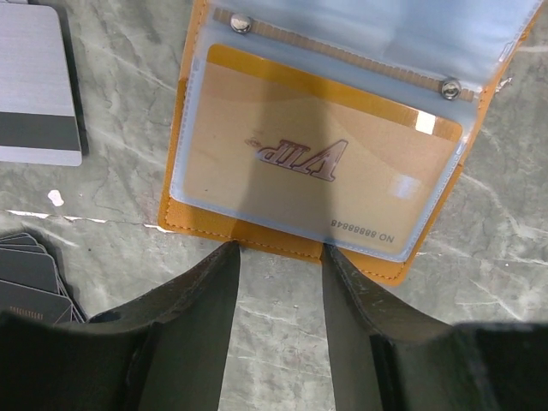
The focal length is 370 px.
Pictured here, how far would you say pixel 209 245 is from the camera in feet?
0.52

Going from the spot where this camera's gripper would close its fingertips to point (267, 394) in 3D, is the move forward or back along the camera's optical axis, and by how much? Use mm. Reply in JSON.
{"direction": "forward", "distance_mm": 42}

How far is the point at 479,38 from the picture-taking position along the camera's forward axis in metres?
0.11

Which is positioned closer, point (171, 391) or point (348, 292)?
point (171, 391)

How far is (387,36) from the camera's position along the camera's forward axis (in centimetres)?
11.4

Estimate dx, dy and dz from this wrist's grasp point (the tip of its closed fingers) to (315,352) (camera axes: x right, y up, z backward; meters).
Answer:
(0.018, -0.053, -0.029)

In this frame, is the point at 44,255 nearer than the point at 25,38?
No

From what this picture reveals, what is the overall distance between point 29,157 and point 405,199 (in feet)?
0.47

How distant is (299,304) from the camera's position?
16.7 centimetres

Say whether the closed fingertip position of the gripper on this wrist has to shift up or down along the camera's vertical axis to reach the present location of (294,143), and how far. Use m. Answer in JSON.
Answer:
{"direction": "up", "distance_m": 0.039}

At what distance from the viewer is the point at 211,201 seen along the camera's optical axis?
14.0cm

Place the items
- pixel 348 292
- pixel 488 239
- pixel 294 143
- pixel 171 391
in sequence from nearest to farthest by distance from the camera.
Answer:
1. pixel 171 391
2. pixel 348 292
3. pixel 294 143
4. pixel 488 239

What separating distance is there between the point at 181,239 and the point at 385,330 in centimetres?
11.2

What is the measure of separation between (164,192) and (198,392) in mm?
84

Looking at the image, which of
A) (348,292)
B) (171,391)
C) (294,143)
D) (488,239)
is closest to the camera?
(171,391)

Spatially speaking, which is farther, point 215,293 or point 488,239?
point 488,239

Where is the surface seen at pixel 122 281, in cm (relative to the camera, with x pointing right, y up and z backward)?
(-6.8, -3.4, -17.0)

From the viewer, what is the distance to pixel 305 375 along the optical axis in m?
0.18

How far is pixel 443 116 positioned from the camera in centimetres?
11.9

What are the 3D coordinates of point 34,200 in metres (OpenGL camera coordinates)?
(-0.099, 0.002, -0.157)

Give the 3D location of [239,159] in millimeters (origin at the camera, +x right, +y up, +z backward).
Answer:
(-12, 16, -130)

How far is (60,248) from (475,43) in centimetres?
18.0

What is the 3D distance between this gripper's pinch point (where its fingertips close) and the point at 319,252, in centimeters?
1.7

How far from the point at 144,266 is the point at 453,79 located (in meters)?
0.14

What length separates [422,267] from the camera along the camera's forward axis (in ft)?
0.51

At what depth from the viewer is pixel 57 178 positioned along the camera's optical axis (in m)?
0.15

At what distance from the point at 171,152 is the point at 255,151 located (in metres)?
0.04
